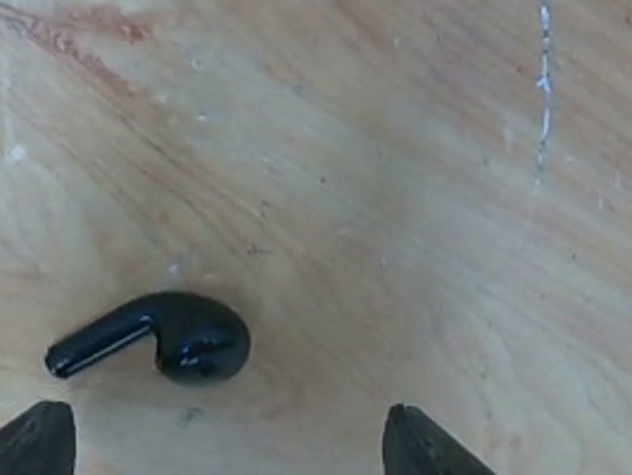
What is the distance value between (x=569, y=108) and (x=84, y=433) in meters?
0.10

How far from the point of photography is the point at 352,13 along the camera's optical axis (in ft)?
0.46

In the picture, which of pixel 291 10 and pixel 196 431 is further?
pixel 196 431

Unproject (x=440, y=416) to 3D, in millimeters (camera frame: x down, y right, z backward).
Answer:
(32, 22, -163)

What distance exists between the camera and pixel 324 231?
0.491ft

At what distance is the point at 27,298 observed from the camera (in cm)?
14.8

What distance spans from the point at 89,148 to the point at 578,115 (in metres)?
0.08

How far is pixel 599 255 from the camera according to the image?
15.7 cm

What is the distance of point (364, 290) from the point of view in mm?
154

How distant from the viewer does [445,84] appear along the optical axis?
0.14 meters

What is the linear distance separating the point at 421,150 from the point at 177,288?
0.04m

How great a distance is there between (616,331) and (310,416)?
2.17 inches

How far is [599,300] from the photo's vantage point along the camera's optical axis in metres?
0.16

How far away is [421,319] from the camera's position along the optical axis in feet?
0.51

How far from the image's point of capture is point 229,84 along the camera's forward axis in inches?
5.54

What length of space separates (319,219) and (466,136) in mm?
26

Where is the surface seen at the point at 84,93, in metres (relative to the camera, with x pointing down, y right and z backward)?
(-0.021, -0.035, -0.138)

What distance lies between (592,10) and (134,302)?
0.275 feet

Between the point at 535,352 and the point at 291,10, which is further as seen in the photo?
the point at 535,352

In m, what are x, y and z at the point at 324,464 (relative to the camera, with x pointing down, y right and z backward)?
(0.041, 0.001, -0.164)
